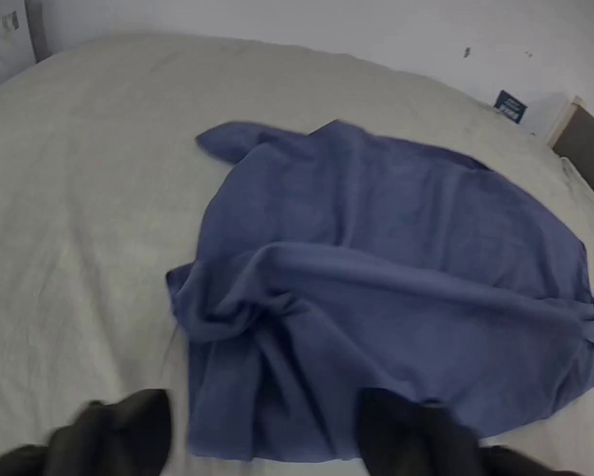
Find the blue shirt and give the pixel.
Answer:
[392,278]

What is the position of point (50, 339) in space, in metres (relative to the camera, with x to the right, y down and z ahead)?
(-0.155, 0.061, 0.116)

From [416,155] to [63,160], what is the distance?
41.9 cm

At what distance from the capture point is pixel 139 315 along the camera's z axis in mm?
145

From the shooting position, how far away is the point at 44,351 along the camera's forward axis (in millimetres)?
110

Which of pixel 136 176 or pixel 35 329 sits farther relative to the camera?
pixel 136 176

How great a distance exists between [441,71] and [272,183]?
3.320ft

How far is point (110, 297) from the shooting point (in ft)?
0.480

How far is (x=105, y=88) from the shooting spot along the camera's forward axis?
326mm

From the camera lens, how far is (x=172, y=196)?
0.685 feet

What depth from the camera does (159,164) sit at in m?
0.230

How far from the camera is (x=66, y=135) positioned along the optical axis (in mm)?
236

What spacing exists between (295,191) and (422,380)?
0.175 metres

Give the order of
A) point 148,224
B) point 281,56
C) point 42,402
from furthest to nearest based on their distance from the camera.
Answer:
point 281,56 → point 148,224 → point 42,402

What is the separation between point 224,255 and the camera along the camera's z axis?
178mm

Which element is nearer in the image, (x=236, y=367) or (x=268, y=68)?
(x=236, y=367)

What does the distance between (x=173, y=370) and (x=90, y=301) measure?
0.074 metres

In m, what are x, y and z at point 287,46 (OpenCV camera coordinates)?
(-0.012, -0.573, 0.698)
